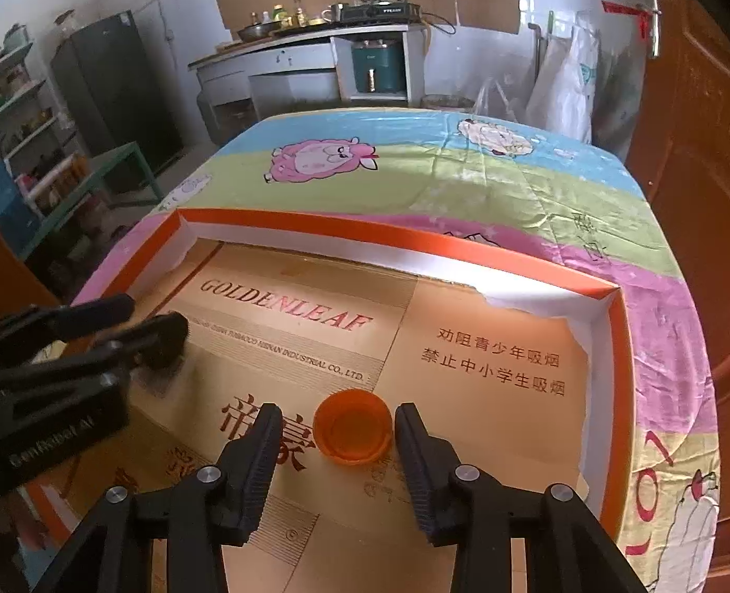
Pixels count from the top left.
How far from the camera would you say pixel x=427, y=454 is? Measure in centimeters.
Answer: 8.4cm
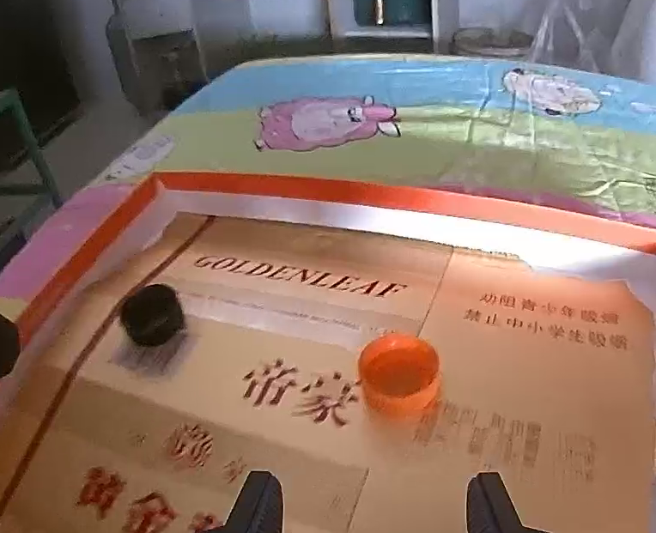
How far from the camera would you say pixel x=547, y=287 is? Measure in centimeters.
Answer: 23.6cm
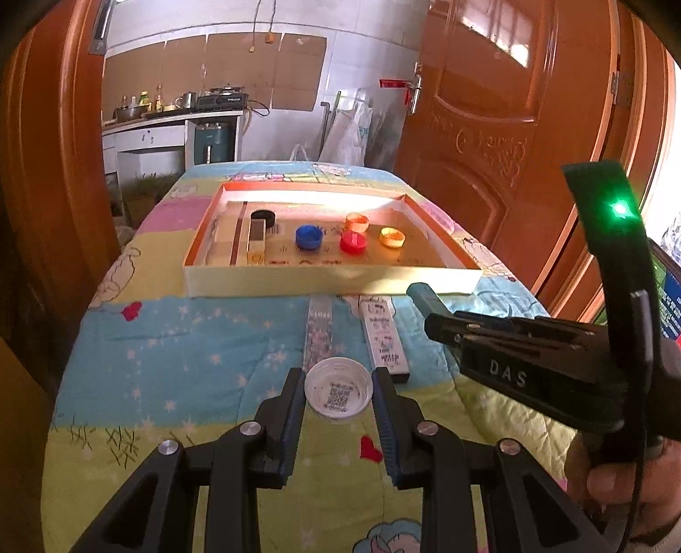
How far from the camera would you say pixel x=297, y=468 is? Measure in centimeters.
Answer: 12.6cm
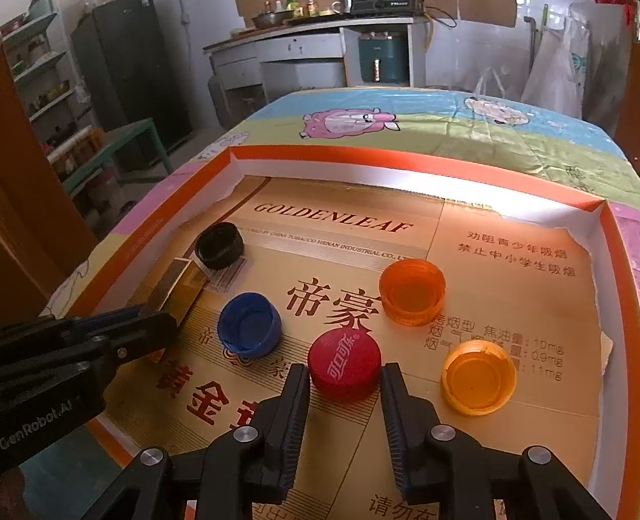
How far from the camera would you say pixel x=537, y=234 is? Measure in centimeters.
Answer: 16.7cm
